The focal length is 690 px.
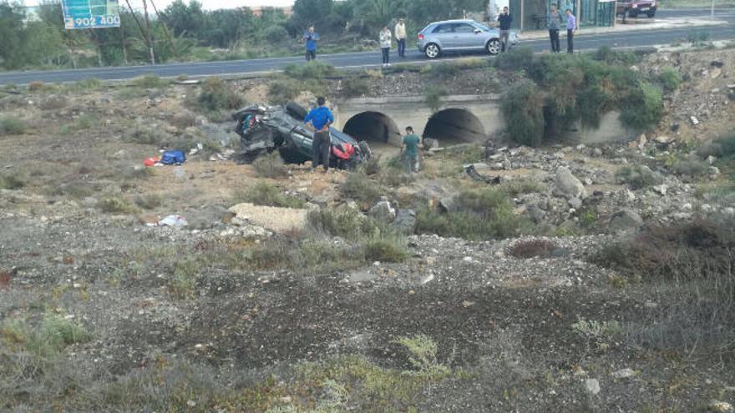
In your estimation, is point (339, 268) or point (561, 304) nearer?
point (561, 304)

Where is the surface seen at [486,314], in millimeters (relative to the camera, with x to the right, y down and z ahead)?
(1174, 1063, 6852)

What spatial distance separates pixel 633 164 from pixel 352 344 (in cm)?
1467

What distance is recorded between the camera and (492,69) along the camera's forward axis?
23484 millimetres

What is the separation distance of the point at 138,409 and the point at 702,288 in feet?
17.4

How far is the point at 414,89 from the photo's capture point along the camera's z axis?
2319cm

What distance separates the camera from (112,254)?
29.8ft

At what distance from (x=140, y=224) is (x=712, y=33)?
84.4 feet

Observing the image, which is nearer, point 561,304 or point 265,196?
point 561,304

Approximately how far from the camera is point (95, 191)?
13.4m

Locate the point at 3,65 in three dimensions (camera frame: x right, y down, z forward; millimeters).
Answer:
(-19471, -7556, 37188)

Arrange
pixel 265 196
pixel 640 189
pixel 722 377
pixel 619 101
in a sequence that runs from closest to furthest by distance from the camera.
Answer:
pixel 722 377, pixel 265 196, pixel 640 189, pixel 619 101

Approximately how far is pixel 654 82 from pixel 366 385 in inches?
793

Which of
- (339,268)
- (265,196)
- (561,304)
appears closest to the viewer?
(561,304)

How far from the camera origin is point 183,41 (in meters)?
39.7

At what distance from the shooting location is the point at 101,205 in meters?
12.0

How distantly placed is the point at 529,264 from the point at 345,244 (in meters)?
2.46

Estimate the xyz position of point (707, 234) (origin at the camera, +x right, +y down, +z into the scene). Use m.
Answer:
(3.77, 0.31, 7.72)

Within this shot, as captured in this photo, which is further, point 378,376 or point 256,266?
point 256,266

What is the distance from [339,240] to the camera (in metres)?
9.62

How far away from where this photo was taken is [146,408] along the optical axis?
539cm

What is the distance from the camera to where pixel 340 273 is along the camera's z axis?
26.6ft

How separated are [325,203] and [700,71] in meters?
15.6
